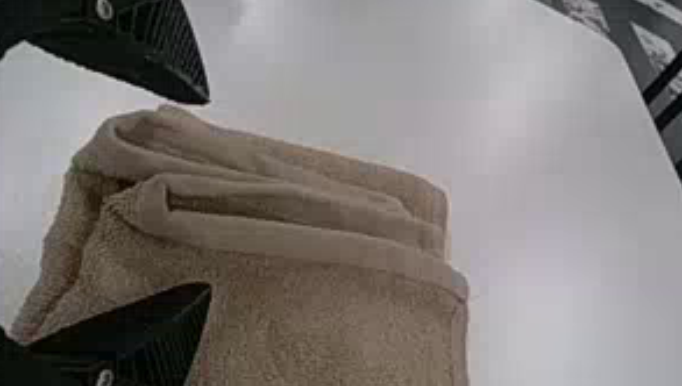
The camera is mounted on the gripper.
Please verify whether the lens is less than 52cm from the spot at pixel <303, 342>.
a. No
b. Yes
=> b.
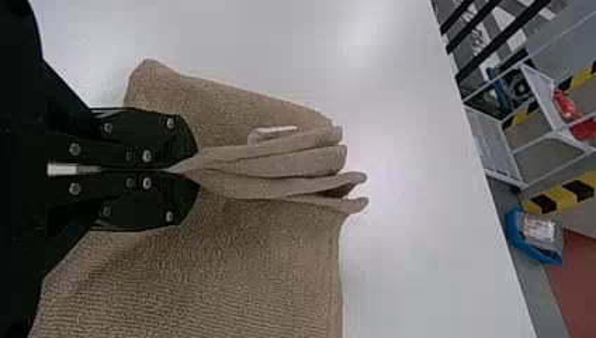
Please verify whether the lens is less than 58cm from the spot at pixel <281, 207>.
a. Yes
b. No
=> a.
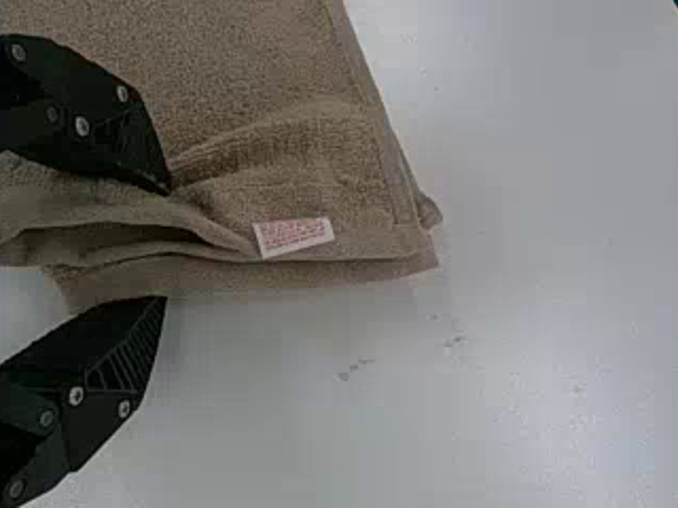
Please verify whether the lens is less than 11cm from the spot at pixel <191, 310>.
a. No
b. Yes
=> a.
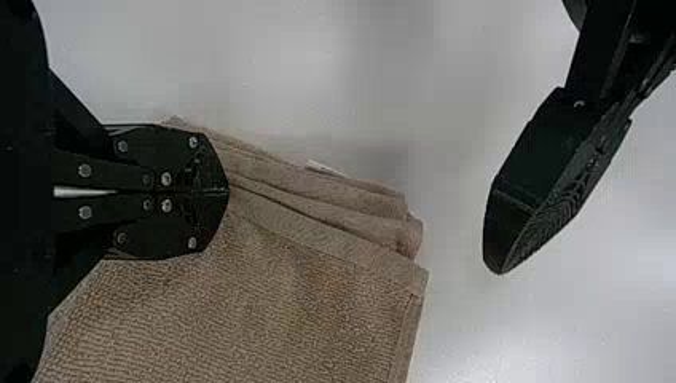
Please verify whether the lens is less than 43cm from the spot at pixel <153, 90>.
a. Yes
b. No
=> a.
